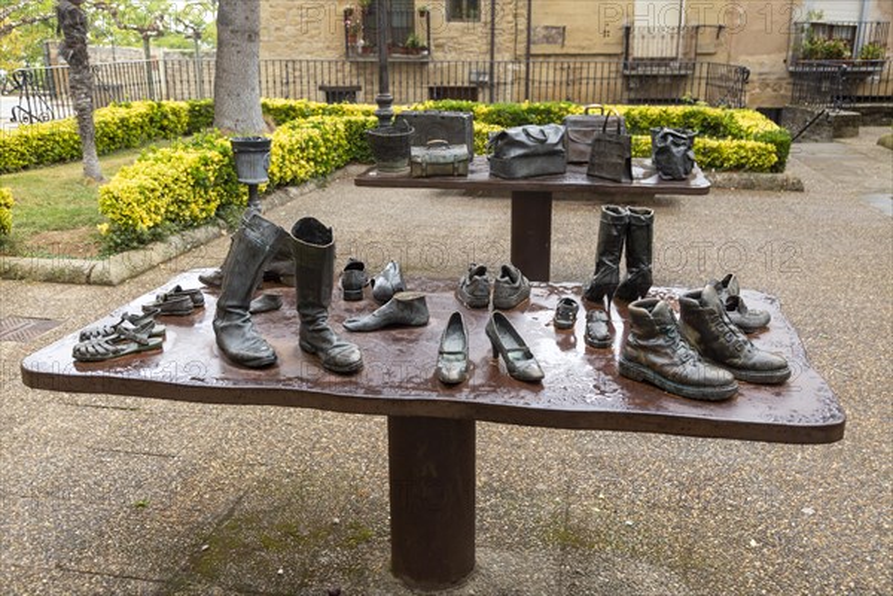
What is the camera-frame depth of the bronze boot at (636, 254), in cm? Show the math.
Edge pixels: (645, 207), (632, 301)
True size across the view ≈ 38.1 cm
Apparent size = √((645 − 632)² + (301 − 207)²) = 95 px
Focal length ≈ 840 px
Depth = focal length × true size ÷ apparent size = 840 × 38.1 ÷ 95 = 336.9 cm
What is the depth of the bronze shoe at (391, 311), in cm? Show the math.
Edge pixels: (343, 323), (429, 313)
True size across the view ≈ 31.6 cm
Apparent size = √((429 − 343)² + (323 − 313)²) = 87 px
Depth = focal length × true size ÷ apparent size = 840 × 31.6 ÷ 87 = 305.1 cm
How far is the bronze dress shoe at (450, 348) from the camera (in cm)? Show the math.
Edge pixels: (454, 312), (454, 385)
True size across the view ≈ 23.6 cm
Apparent size = 385 − 312 = 73 px
Depth = focal length × true size ÷ apparent size = 840 × 23.6 ÷ 73 = 271.6 cm
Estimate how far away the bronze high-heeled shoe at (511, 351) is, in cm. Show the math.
Edge pixels: (491, 315), (540, 382)
True size across the view ≈ 26.9 cm
Apparent size = √((540 − 491)² + (382 − 315)²) = 83 px
Depth = focal length × true size ÷ apparent size = 840 × 26.9 ÷ 83 = 272.2 cm
